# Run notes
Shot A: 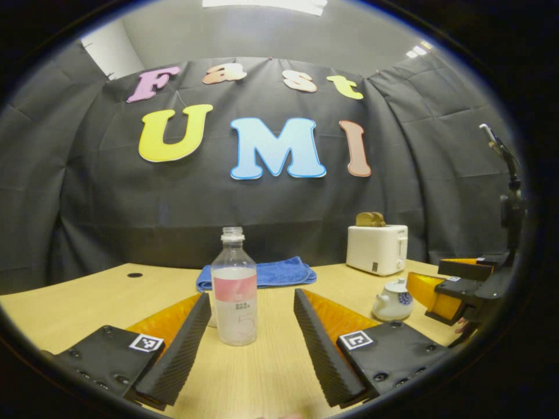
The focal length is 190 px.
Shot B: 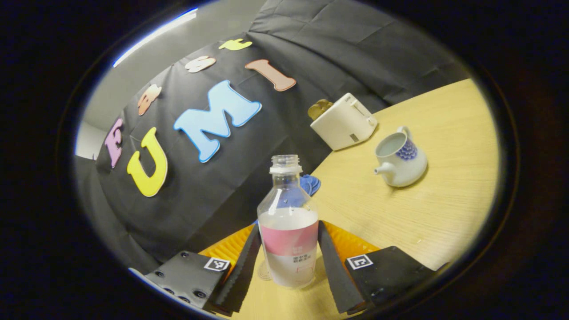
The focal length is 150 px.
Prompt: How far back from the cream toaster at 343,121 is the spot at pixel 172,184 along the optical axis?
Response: Roughly 93 millimetres.

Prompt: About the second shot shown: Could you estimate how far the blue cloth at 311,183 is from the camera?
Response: Depth: 467 millimetres.

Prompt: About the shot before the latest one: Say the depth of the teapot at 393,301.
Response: The teapot at 393,301 sits about 229 millimetres away.

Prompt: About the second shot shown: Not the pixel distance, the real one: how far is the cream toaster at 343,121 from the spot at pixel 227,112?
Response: Around 483 millimetres, point to point.

